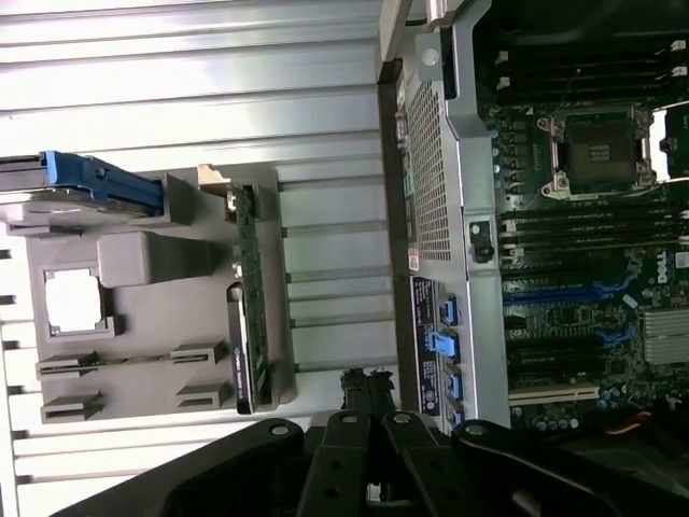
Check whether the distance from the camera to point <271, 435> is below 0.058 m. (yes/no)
no

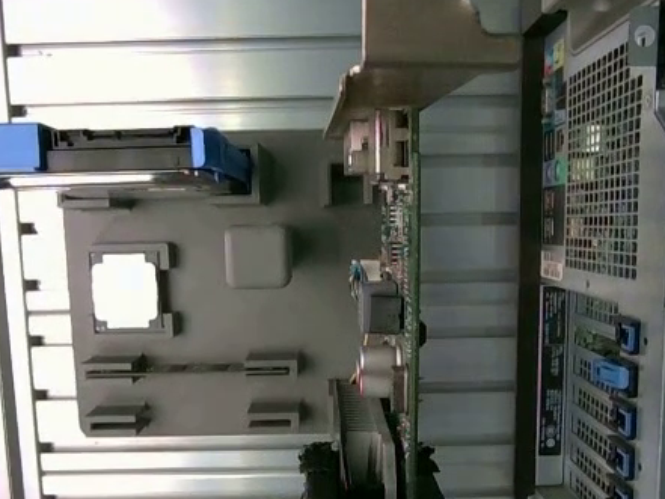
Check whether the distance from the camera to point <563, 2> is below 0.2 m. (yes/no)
no

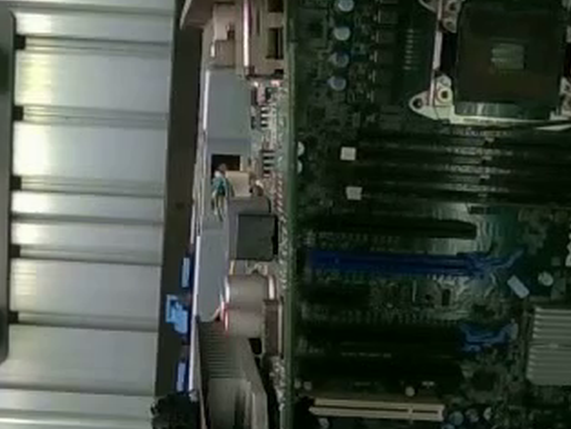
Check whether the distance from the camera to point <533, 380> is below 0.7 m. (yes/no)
yes

